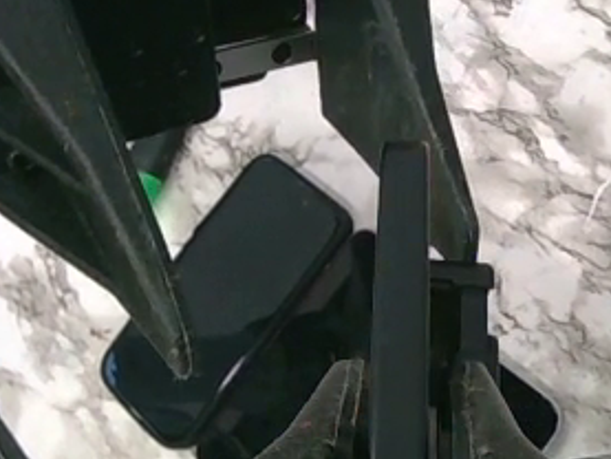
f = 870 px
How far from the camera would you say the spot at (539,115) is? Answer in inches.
Its depth is about 16.3 in.

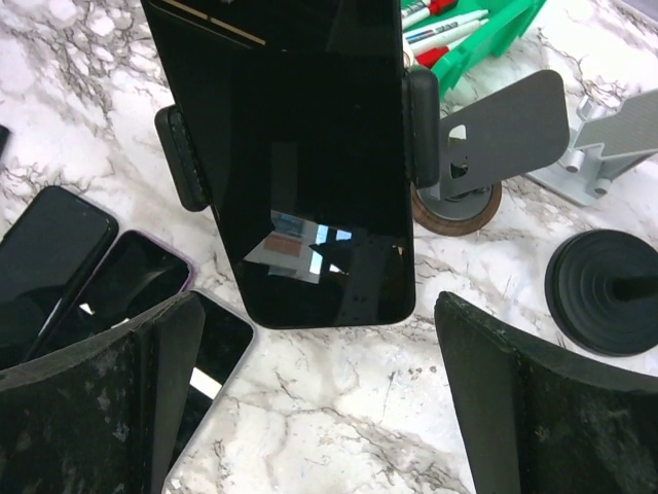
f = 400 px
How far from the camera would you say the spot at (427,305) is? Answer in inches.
Its depth is about 13.7 in.

